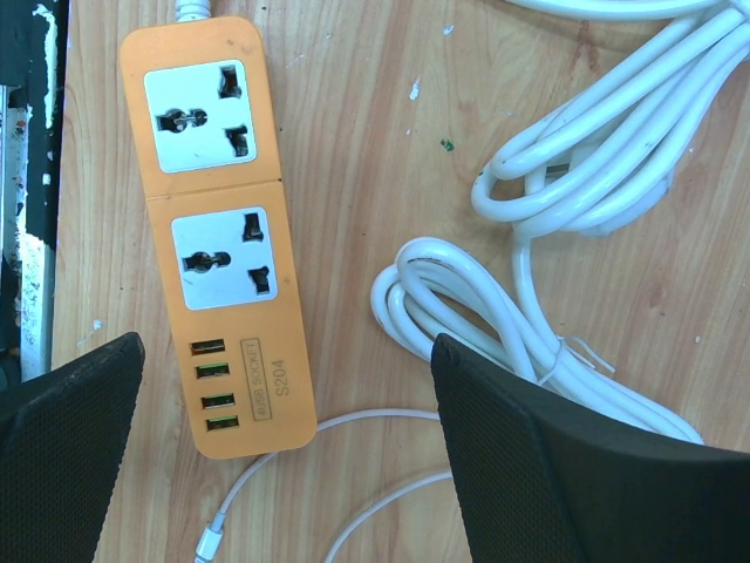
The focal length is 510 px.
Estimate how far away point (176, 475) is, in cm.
23.3
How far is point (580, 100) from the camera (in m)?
0.184
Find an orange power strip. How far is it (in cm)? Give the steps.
Location: (218, 235)
Edge pixels: (156, 248), (288, 228)
Apparent size = sqrt((288 - 156)^2 + (248 - 228)^2) = 134 px
Physical size ≈ 4.8 cm
Depth = focal length * physical size / apparent size = 510 * 4.8 / 134 = 18.3 cm
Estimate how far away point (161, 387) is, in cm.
22.4
